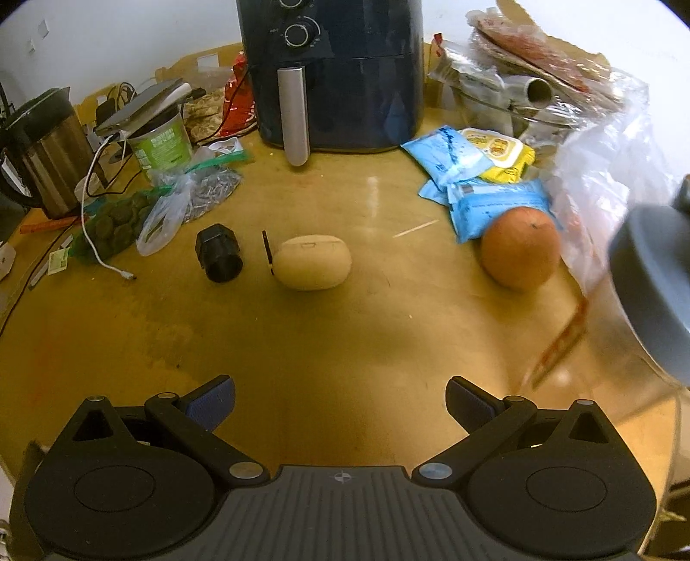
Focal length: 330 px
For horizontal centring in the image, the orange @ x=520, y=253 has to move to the left.
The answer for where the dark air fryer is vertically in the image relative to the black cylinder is up.
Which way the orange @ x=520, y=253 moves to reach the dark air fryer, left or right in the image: left.
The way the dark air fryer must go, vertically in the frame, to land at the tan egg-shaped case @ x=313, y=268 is down.
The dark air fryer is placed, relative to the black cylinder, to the right in this shot.
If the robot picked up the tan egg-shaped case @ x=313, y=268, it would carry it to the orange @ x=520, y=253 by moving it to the right in the frame.
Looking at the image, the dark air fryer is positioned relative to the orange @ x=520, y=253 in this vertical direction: up.
